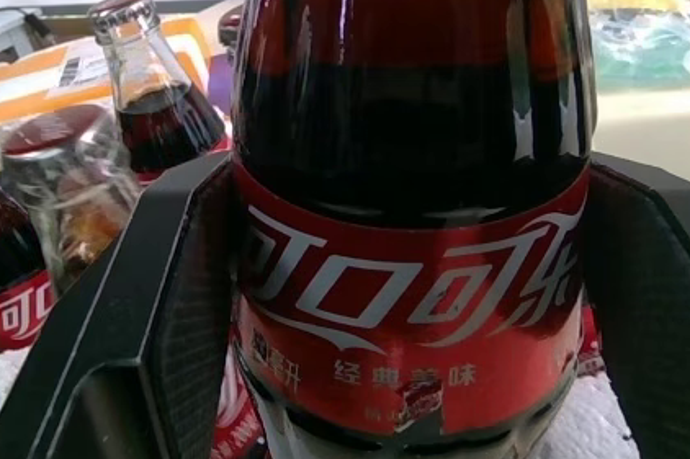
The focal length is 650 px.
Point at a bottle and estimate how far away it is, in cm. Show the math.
Pixel: (368, 360)
Edges: (234, 138), (591, 138)
Span in pixels = 591 − 234 = 357 px
Physical span ≈ 4.3 cm
Distance from the camera = focal length × physical span ÷ span in pixels = 650 × 4.3 ÷ 357 = 7.8 cm
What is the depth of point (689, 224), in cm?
6.9
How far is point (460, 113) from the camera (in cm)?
6.9
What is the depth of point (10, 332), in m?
0.239
